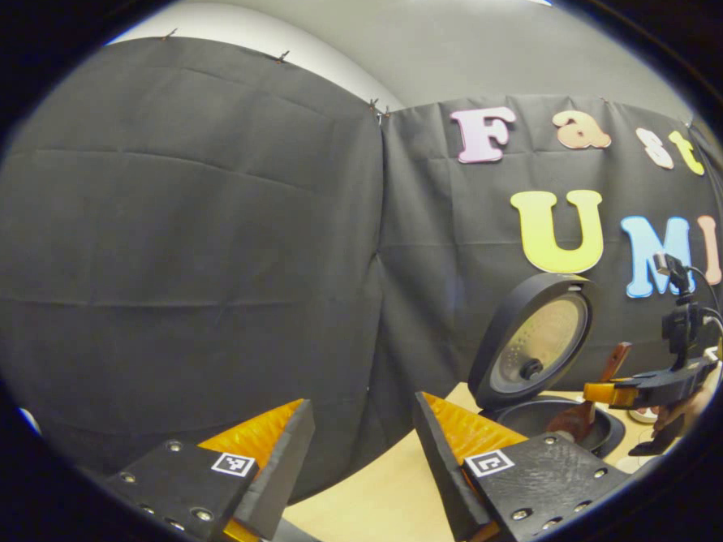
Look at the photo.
Checking: how far is the surface at 367,247 from my camera right now? Answer: 102.5 centimeters.
Which is nearer to the camera, would you say: the surface at 455,367 or the surface at 163,328? Answer: The surface at 163,328.
Measured from the camera, is the surface at 521,255 farther than the surface at 227,336? Answer: Yes.
How far off is the surface at 342,393 from whoever took this picture? Answer: 85.6 centimeters.
How far is it from the surface at 227,336 over to the surface at 367,247? Answer: 64.9 centimeters.
